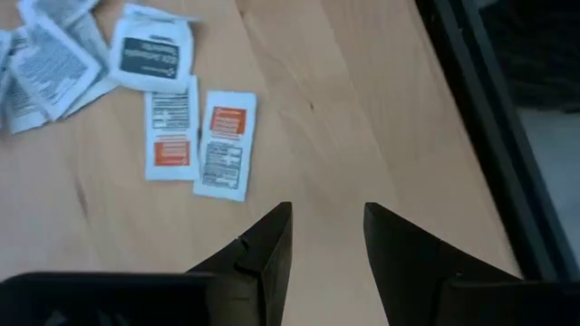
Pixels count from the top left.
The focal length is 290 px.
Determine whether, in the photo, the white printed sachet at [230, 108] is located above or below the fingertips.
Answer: In the photo, the white printed sachet at [230, 108] is above the fingertips.
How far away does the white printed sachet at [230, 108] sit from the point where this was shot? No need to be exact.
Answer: Looks like 160 millimeters.
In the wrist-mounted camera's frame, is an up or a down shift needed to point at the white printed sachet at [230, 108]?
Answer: Up in the wrist-cam view.
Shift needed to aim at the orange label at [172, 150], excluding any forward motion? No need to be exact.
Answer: 77 millimeters left and 8 millimeters up to line up with the orange label at [172, 150].
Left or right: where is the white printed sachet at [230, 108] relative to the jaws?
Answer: I'm going with left.
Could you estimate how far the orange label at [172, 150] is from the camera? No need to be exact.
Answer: The orange label at [172, 150] sits about 163 millimeters away.
